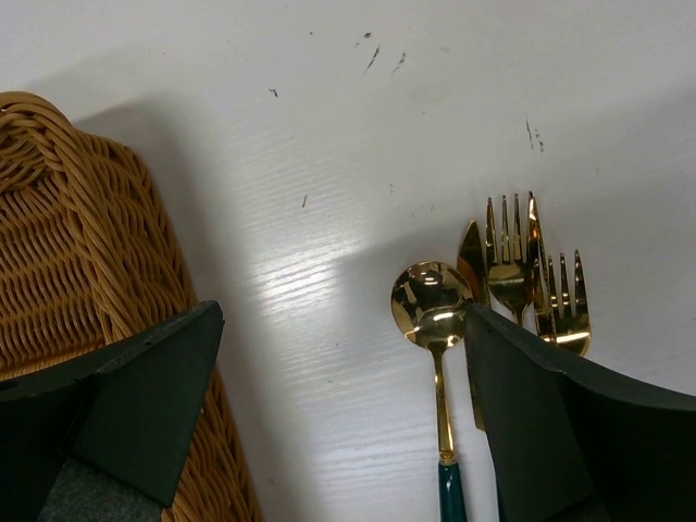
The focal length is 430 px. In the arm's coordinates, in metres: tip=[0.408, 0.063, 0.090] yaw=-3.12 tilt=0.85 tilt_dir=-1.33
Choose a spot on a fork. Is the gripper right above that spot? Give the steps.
Fork: at (508, 271)
Going straight down, the gripper lands at: (381, 288)
Offset right in the image ~ 0.061 m
Offset up in the image ~ 0.011 m
Image right, in the arm's axes = (cos(yaw), sin(yaw)) = (cos(-3.12), sin(-3.12)) = (-1.000, -0.022)
Image up, in the arm's axes = (-sin(yaw), cos(yaw)) = (0.022, -1.000)
Move = offset right * image right + offset up * image up = 0.061 * (-1.000, -0.022) + 0.011 * (0.022, -1.000) = (-0.061, -0.012) m
Goal = tip + move = (0.408, 0.063) + (-0.061, -0.012) = (0.347, 0.051) m
Length of the move = sqrt((-0.061)**2 + (-0.012)**2) = 0.062 m
Lined up (within 0.02 m)? 0.062 >= 0.02, so no
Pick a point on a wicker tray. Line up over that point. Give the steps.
Wicker tray: at (92, 269)
Going straight down, the gripper lands at: (381, 288)
Offset right in the image ~ -0.118 m
Offset up in the image ~ 0.013 m
Image right, in the arm's axes = (cos(yaw), sin(yaw)) = (cos(-3.12), sin(-3.12)) = (-1.000, -0.022)
Image up, in the arm's axes = (-sin(yaw), cos(yaw)) = (0.022, -1.000)
Move = offset right * image right + offset up * image up = -0.118 * (-1.000, -0.022) + 0.013 * (0.022, -1.000) = (0.118, -0.010) m
Goal = tip + move = (0.408, 0.063) + (0.118, -0.010) = (0.526, 0.053) m
Length of the move = sqrt(0.118**2 + (-0.010)**2) = 0.118 m
Already lined up (within 0.02 m)? 0.118 >= 0.02, so no
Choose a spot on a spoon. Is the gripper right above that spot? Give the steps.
Spoon: at (431, 294)
Going straight down, the gripper lands at: (381, 288)
Offset right in the image ~ 0.027 m
Offset up in the image ~ 0.001 m
Image right, in the arm's axes = (cos(yaw), sin(yaw)) = (cos(-3.12), sin(-3.12)) = (-1.000, -0.022)
Image up, in the arm's axes = (-sin(yaw), cos(yaw)) = (0.022, -1.000)
Move = offset right * image right + offset up * image up = 0.027 * (-1.000, -0.022) + 0.001 * (0.022, -1.000) = (-0.027, -0.002) m
Goal = tip + move = (0.408, 0.063) + (-0.027, -0.002) = (0.381, 0.061) m
Length of the move = sqrt((-0.027)**2 + (-0.002)**2) = 0.027 m
Lined up (within 0.02 m)? 0.027 >= 0.02, so no
